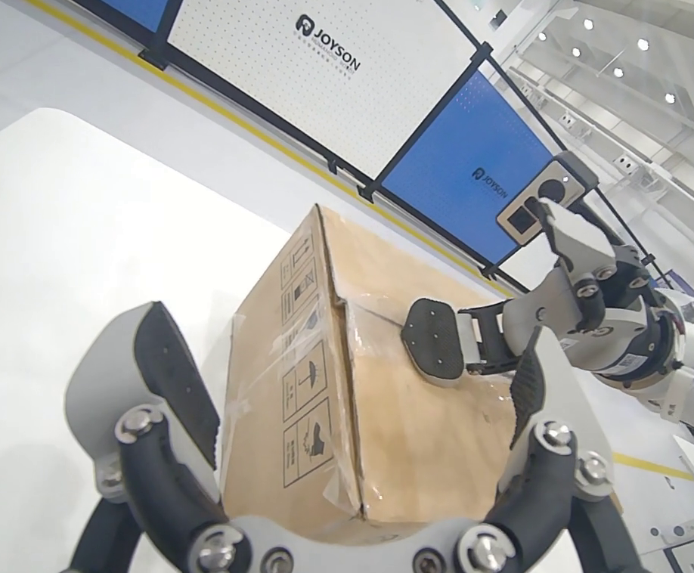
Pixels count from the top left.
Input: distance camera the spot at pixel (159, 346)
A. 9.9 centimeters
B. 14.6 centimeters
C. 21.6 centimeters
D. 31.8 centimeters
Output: A. 9.9 centimeters
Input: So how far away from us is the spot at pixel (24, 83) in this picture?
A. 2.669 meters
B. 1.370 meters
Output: B. 1.370 meters
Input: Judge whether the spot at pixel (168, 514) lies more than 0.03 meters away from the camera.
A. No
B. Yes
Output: B. Yes
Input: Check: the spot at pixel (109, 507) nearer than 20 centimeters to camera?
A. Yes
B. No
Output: A. Yes
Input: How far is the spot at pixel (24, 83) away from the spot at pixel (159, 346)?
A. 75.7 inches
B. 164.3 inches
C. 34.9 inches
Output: A. 75.7 inches
